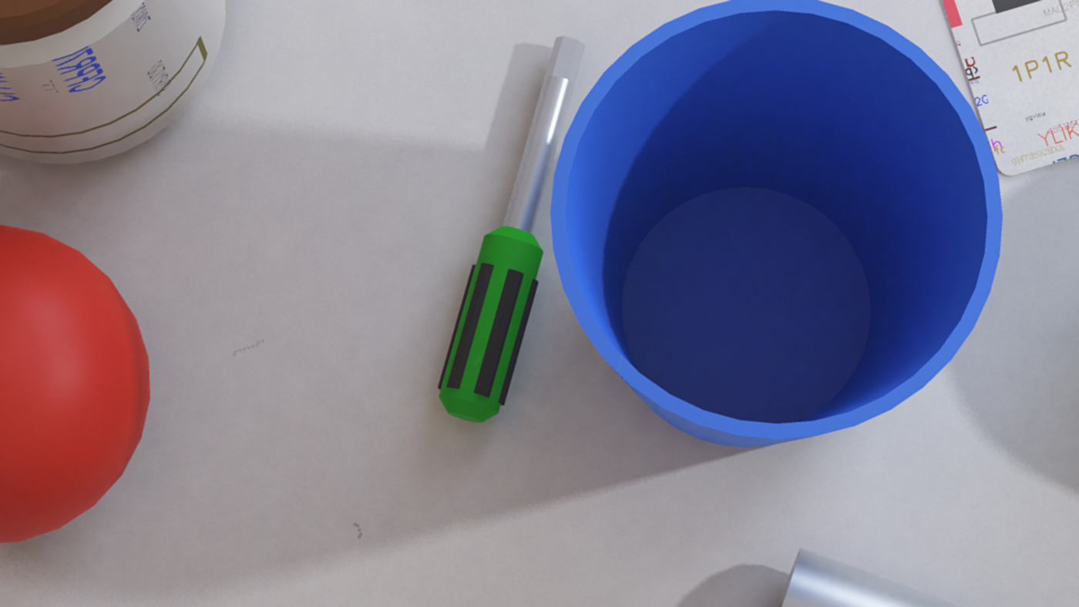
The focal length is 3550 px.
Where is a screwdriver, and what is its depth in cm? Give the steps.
Position in the image: (508, 263)
Edge pixels: (464, 419), (572, 37)
Apparent size = sqrt((572 - 464)^2 + (419 - 37)^2) = 397 px
Physical size ≈ 9.1 cm
Depth = focal length * physical size / apparent size = 3550 * 9.1 / 397 = 81.4 cm
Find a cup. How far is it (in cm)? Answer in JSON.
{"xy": [775, 219], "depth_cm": 81.0}
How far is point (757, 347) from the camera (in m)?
0.805
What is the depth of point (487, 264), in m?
0.798
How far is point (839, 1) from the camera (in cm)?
82.3
